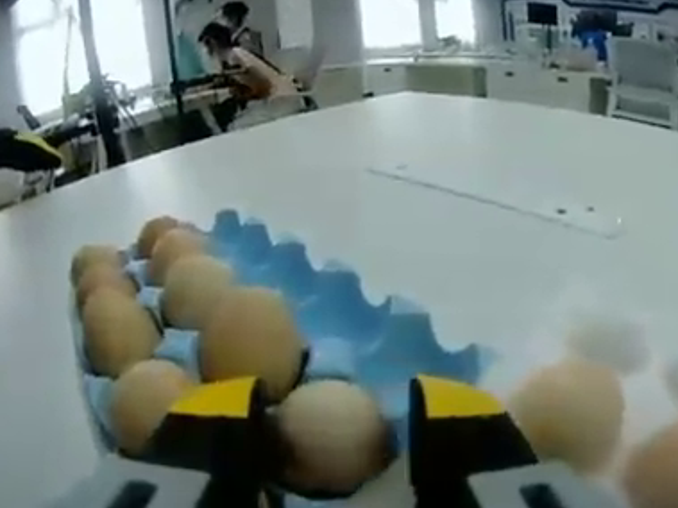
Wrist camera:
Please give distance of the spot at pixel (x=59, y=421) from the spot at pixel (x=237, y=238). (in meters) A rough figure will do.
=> 0.18 meters
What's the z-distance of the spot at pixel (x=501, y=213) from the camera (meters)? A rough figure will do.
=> 0.31 meters
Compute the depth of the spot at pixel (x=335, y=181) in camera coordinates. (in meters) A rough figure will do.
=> 0.42 meters
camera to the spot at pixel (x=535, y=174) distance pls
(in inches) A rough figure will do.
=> 15 inches
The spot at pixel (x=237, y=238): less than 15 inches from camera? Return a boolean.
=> true
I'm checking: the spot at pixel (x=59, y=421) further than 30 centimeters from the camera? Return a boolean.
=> false
